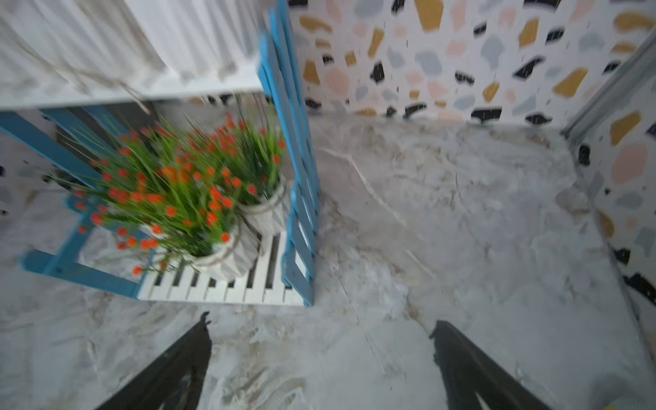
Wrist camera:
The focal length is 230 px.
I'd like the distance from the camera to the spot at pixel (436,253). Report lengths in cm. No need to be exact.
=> 37
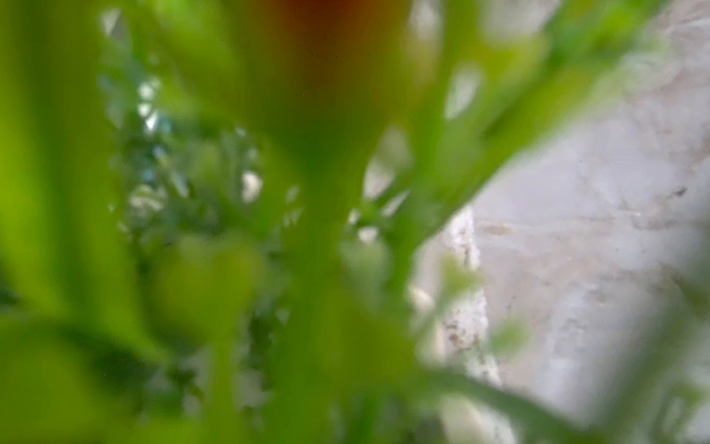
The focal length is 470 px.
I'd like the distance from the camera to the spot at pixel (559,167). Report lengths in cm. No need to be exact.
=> 18
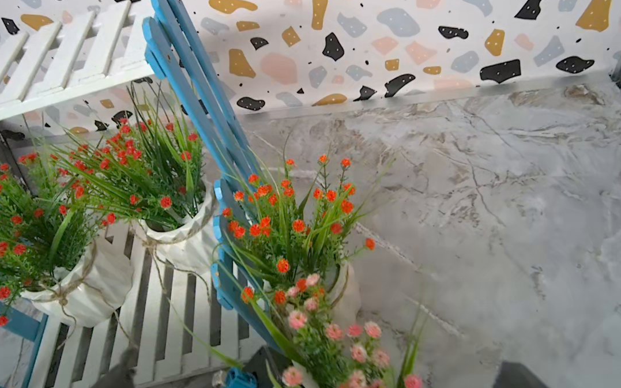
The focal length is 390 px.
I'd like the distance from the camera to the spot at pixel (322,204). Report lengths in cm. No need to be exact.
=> 32
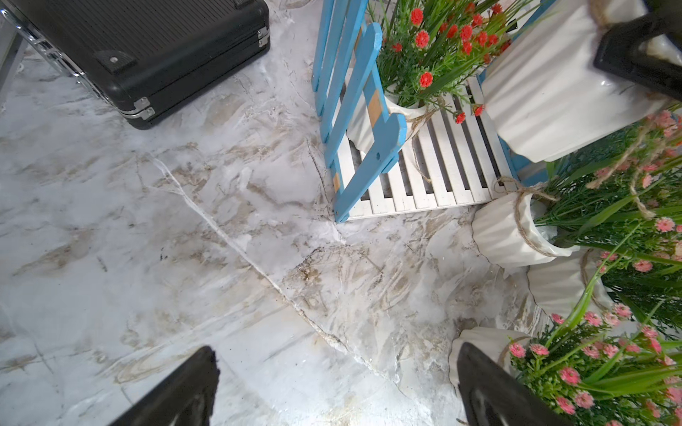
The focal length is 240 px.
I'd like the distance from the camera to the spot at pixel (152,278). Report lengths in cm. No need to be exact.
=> 24
